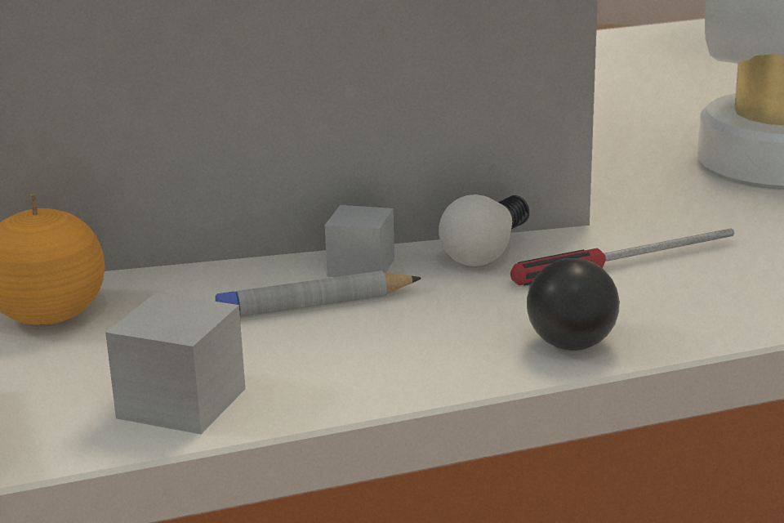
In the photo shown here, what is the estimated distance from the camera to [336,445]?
0.57 m

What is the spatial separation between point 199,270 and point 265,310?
0.07 m

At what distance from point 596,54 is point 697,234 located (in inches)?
16.19

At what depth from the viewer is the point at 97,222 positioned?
28.30 inches

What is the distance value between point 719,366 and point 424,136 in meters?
0.21

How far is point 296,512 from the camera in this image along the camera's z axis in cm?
201.2

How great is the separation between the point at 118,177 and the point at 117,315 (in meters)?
0.08

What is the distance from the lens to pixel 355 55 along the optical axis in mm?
709

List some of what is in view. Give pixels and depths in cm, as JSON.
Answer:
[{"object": "bulb", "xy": [480, 227], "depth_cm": 70.1}, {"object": "ball", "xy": [572, 304], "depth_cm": 60.7}]

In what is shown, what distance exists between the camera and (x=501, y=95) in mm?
733

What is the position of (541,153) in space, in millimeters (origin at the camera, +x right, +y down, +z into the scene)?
(83, -60, 750)

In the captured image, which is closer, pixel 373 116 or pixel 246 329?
pixel 246 329

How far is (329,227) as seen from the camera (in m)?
0.70

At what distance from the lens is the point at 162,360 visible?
562mm

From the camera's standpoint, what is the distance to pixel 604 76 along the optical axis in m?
1.05

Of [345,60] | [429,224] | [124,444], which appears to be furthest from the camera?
[429,224]

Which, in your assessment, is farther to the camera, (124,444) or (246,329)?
(246,329)

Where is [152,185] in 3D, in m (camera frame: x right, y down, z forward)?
(-0.127, -0.040, 0.716)
